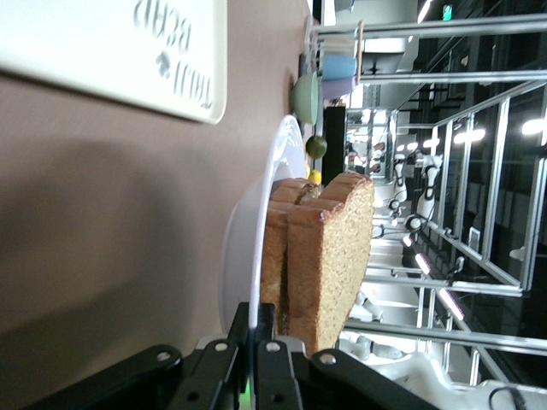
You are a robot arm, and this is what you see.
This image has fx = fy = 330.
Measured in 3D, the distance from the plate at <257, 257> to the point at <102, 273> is 4 in.
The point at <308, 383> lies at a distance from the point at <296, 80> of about 36 in.
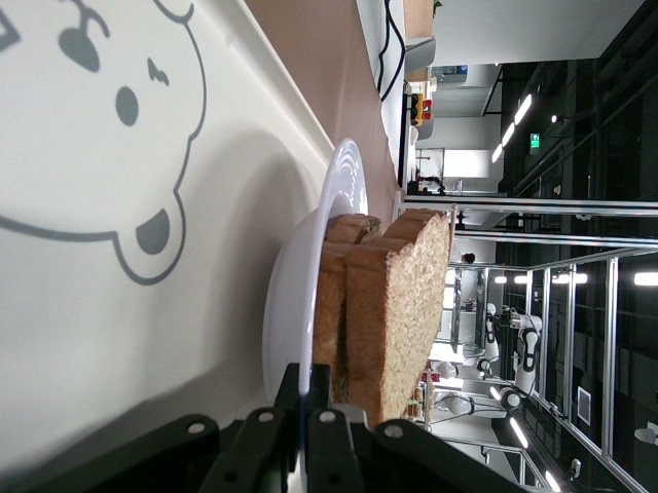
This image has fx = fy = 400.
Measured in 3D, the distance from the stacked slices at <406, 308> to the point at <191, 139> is 5 in.
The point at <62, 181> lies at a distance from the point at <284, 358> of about 4 in.
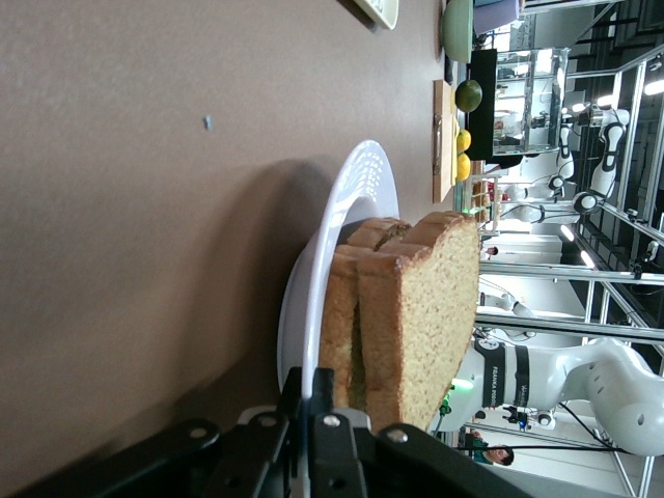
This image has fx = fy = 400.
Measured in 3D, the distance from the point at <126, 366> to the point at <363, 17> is 12 in.
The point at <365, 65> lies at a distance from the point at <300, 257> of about 8 in.
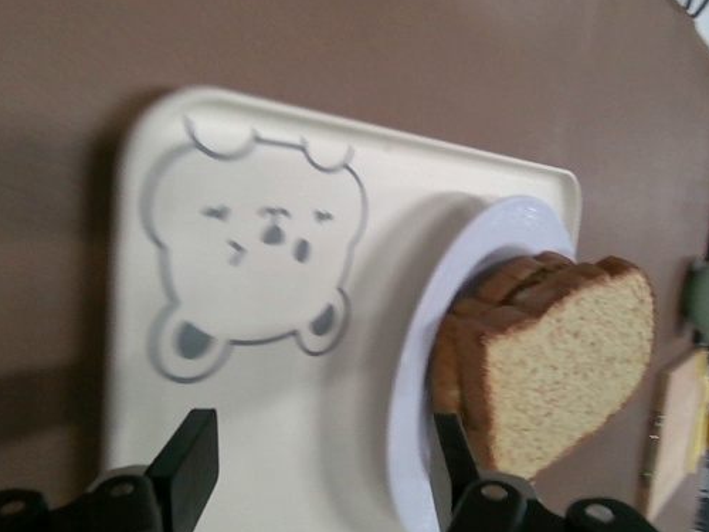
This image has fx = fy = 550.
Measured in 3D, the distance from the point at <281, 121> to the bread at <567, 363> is 8 in.
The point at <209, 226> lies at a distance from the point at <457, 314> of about 6 in.
